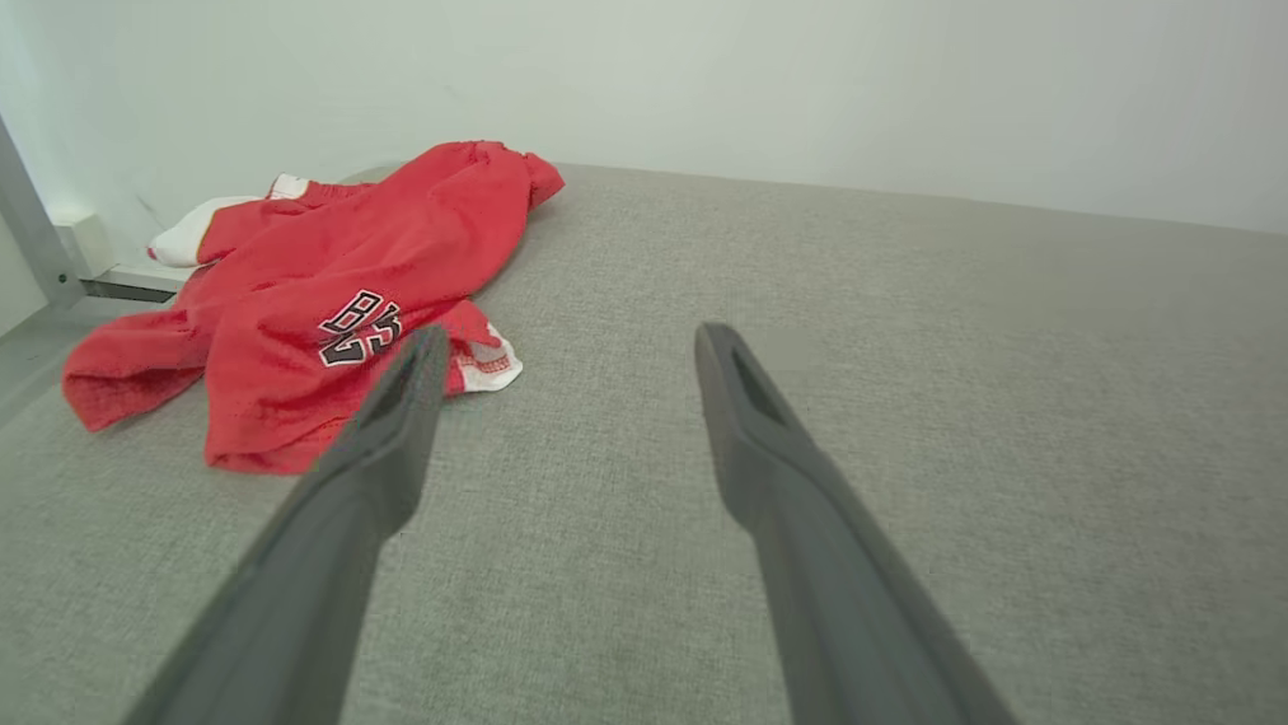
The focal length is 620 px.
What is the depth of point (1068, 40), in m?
0.516
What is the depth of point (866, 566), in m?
0.066
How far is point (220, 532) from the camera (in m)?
0.218
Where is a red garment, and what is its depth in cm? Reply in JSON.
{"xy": [317, 300], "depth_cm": 26.1}
